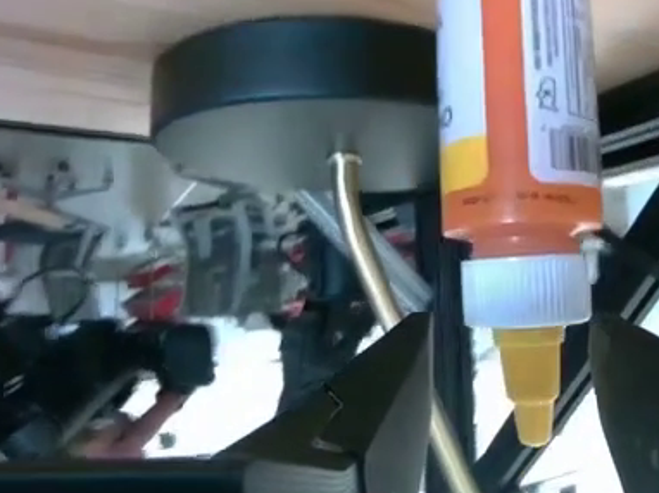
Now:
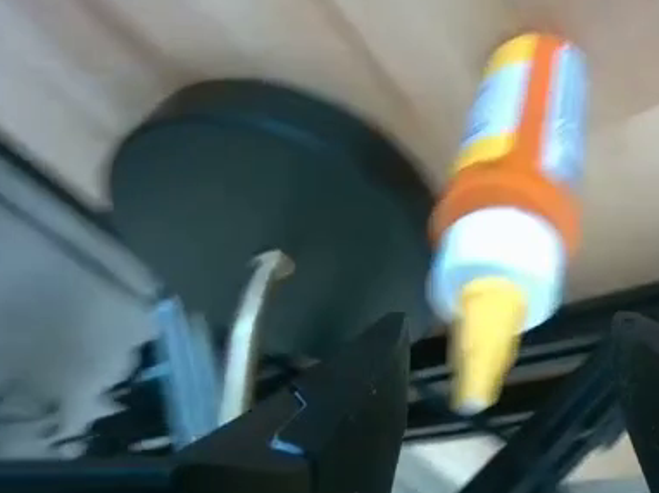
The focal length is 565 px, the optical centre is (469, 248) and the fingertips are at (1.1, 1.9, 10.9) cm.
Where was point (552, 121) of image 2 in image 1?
[528, 81]
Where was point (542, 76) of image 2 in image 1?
[502, 4]
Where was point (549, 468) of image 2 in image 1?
out of view
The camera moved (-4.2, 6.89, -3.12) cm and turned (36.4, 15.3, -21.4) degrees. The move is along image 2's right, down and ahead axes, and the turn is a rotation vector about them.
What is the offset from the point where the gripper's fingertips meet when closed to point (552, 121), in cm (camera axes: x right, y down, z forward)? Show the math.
In image 1: (528, 81)
Lens distortion: small
Without the rotation = (528, 81) rotated by (-36.4, -15.3, 21.4) degrees = (362, 451)
Disparity in y = 451 - 121 = 330 px
Pixels from centre = 451 - 248 = 203 px
Depth = (focal length * move down - pixels from centre * move ahead) / disparity = (565 * 6.89 - 203 * (-3.12)) / 330 = (3892.85 - (-633.36)) / 330 = 4526.21 / 330 = 13.7 cm
Right of the camera = (x - centre x) * depth / focal length = (552 - 469) * 13.7 / 565 = 2.0 cm
Down from the camera = (y - centre y) * depth / focal length = (121 - 248) * 13.7 / 565 = -3.1 cm
From the fingertips = (right, down, depth) - fingertips = (2.0, -3.1, 13.7) - (1.1, 1.9, 10.9) = (0.9, -5.0, 2.8) cm
Between the fingers? no
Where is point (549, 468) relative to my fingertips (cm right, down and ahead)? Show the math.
In image 1: out of view, so can't triangulate
Estimated depth ~ 22.2 cm
Right of the camera = (x - centre x) * depth / focal length = (549 - 469) * 22.2 / 565 = 3.1 cm
Down from the camera = (y - centre y) * depth / focal length = (468 - 248) * 22.2 / 565 = 8.6 cm
From the fingertips = (right, down, depth) - fingertips = (3.1, 8.6, 22.2) - (1.1, 1.9, 10.9) = (2.0, 6.7, 11.3) cm
Between the fingers? no
